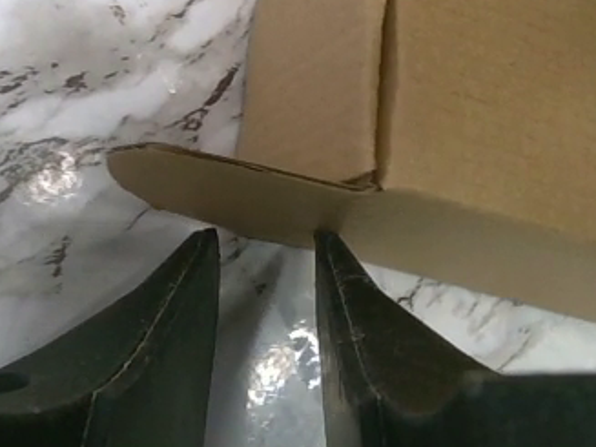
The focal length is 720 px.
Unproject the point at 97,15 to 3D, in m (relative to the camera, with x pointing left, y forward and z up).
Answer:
(0.043, 0.150, 0.045)

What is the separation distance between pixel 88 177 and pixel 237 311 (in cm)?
4.3

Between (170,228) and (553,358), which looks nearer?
(170,228)

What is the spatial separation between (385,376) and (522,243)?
0.226ft

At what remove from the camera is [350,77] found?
11.9cm

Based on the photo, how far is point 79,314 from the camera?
0.466ft

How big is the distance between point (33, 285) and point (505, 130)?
0.306 feet

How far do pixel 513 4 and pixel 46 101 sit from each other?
0.095 m

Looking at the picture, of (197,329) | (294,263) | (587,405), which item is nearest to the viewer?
(587,405)

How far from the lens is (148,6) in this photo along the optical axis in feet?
0.510

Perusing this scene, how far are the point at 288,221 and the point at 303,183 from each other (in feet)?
0.087

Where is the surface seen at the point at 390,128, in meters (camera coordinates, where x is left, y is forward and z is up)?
(-0.015, 0.115, 0.015)

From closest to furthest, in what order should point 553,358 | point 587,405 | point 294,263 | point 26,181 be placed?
1. point 587,405
2. point 26,181
3. point 294,263
4. point 553,358

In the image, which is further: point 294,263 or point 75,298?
point 294,263

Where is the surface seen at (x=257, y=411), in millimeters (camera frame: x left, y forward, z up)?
(9, 157, -40)

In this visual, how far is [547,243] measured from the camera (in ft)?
0.443

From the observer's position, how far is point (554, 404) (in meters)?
0.033

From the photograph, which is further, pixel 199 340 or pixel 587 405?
pixel 199 340

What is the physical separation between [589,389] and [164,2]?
143 mm

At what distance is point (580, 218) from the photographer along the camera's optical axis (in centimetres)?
13.2

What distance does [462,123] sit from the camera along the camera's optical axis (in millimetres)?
122

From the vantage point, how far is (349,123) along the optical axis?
0.386ft

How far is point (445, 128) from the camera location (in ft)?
0.395
